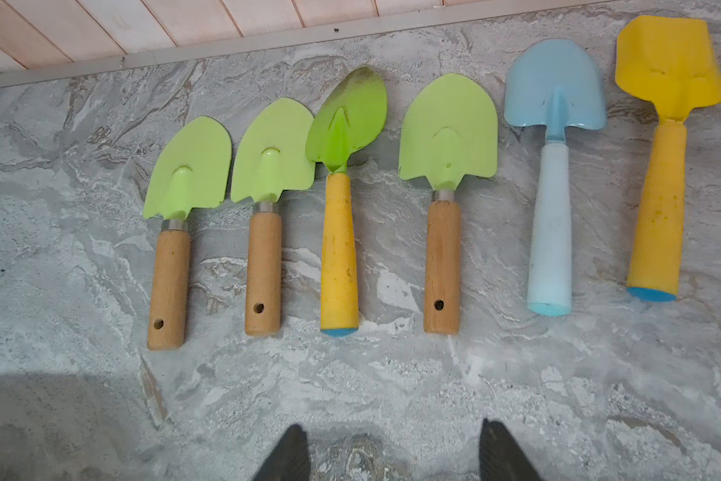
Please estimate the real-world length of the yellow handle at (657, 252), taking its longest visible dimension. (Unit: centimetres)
10.6 cm
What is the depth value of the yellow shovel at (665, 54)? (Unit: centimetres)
26.9 cm
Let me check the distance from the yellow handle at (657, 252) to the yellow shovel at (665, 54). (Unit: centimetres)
13.3 cm
